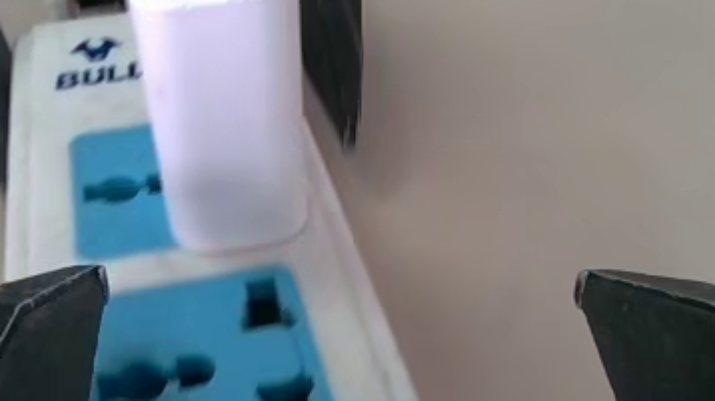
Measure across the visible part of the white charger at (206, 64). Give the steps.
True size ≈ 2.5 cm
Edges: (145, 76), (300, 48)
Size in pixels = sqrt((300 - 145)^2 + (76 - 48)^2) = 158 px
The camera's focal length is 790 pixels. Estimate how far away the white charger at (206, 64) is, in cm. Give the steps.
Depth = focal length * true size / size in pixels = 790 * 2.5 / 158 = 12.5 cm
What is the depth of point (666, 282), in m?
0.09
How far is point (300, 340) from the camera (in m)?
0.13
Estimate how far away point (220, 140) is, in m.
0.13
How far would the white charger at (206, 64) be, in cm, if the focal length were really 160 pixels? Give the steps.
Depth = focal length * true size / size in pixels = 160 * 2.5 / 158 = 2.5 cm
